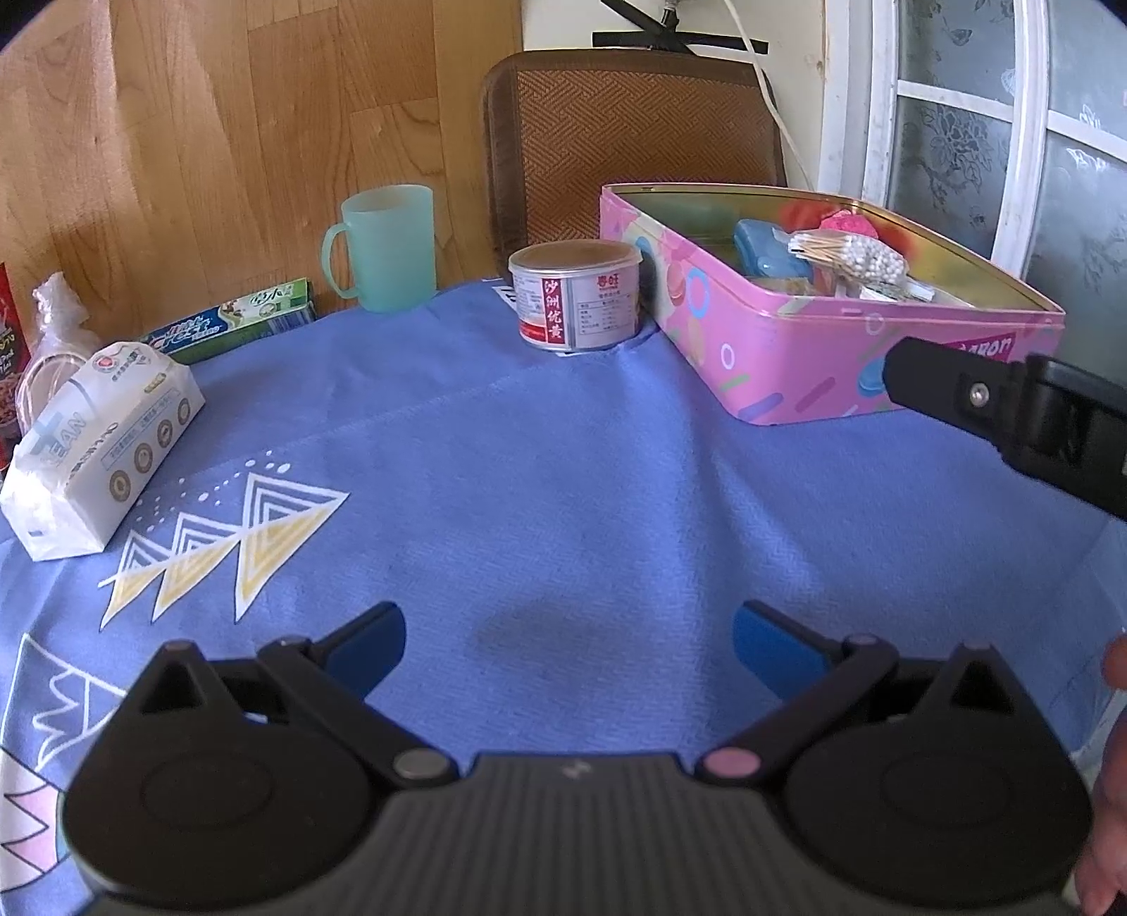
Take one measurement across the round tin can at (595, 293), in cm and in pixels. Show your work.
Real span ≈ 7.4 cm
Edge pixels: (516, 301), (639, 290)
Apparent span = sqrt((639 - 516)^2 + (301 - 290)^2) = 123 px
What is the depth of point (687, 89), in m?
0.414
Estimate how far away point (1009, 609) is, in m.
0.151
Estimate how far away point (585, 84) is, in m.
0.388
